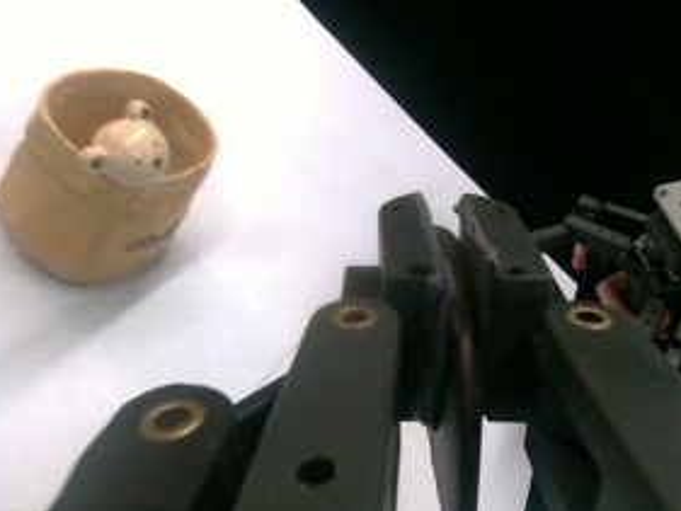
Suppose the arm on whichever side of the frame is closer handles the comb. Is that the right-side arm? yes
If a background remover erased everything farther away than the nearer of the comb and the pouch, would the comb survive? yes
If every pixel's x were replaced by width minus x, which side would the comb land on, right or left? left
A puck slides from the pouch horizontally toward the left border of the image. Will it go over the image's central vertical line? no
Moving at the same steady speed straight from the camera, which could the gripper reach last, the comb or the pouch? the pouch
